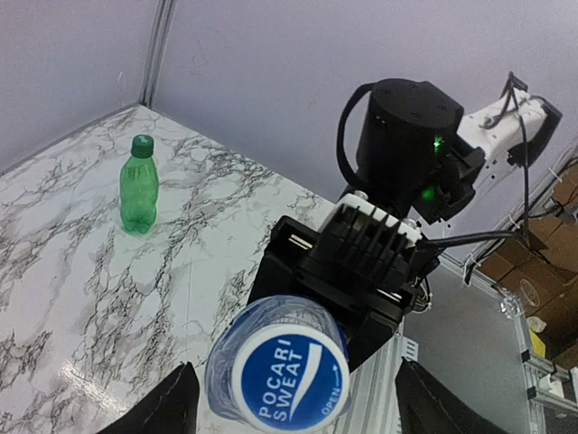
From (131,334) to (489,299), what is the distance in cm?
82.7

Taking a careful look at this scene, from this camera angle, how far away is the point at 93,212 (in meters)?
0.434

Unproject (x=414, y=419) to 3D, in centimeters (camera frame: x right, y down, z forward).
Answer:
(3.8, 6.1, 7.7)

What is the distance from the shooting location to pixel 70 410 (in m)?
0.234

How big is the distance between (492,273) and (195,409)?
246.5cm

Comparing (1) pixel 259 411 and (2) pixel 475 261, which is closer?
(1) pixel 259 411

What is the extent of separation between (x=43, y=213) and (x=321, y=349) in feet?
1.711

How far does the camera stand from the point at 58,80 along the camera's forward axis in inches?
17.32

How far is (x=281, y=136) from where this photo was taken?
2.395ft

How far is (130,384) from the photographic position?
290mm

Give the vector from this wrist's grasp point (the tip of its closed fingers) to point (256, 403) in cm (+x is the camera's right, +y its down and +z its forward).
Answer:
(-1.2, 0.0, -1.4)

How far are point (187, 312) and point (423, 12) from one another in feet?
2.234

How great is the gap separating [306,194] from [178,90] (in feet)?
1.502

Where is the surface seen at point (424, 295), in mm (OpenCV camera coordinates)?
(279, 156, 606)

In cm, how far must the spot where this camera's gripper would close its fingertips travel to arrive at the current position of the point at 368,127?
15.1

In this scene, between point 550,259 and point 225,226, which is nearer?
point 225,226

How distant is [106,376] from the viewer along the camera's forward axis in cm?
28.3

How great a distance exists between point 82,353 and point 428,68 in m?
0.759

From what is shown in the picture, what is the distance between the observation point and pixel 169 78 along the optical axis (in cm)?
72.7

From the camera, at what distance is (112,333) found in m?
0.324

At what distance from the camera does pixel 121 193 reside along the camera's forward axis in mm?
395

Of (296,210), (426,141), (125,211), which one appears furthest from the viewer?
(296,210)

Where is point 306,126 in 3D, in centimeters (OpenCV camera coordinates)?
(2.8, -22.8, 69.6)

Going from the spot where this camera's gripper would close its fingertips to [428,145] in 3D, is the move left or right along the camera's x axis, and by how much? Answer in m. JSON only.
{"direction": "right", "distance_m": 0.078}

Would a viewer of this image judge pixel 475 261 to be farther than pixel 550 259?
No

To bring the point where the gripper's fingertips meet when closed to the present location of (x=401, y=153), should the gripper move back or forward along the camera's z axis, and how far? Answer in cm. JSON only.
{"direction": "forward", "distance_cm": 8.1}

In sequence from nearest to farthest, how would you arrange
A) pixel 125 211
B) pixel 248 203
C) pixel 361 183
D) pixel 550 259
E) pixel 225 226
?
pixel 361 183
pixel 125 211
pixel 225 226
pixel 248 203
pixel 550 259
